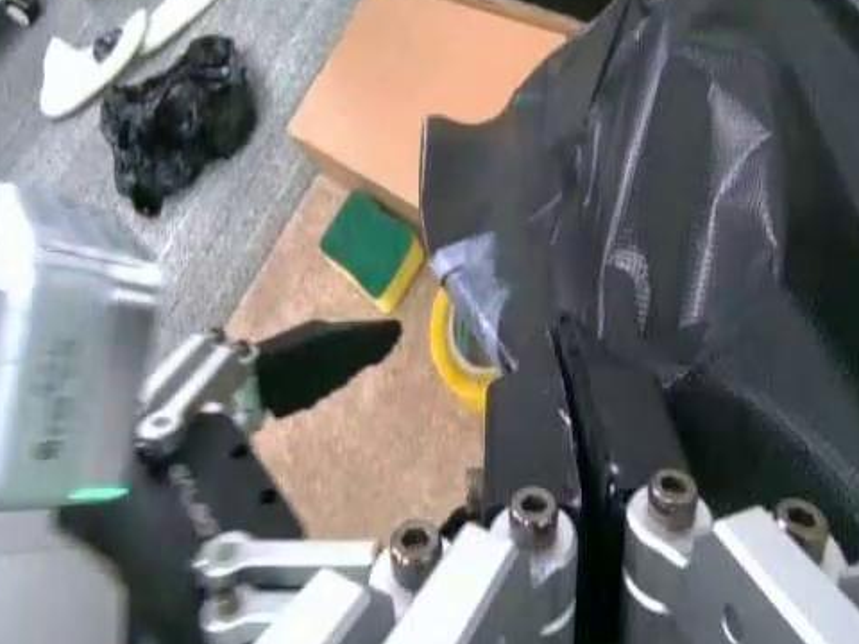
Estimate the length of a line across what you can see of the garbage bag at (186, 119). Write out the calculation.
Physical size ≈ 20.9 cm
Opposite edges: (115, 160), (249, 84)
Size in the image = √((249 − 115)² + (160 − 84)²) = 154 px
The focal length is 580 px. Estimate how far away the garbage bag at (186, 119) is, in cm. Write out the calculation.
Distance = focal length × physical size ÷ size in the image = 580 × 20.9 ÷ 154 = 78.7 cm
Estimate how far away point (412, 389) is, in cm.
56.6
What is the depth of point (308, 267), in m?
0.672
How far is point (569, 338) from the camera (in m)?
0.123
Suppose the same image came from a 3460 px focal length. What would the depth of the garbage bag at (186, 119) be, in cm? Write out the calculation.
Distance = focal length × physical size ÷ size in the image = 3460 × 20.9 ÷ 154 = 469.6 cm
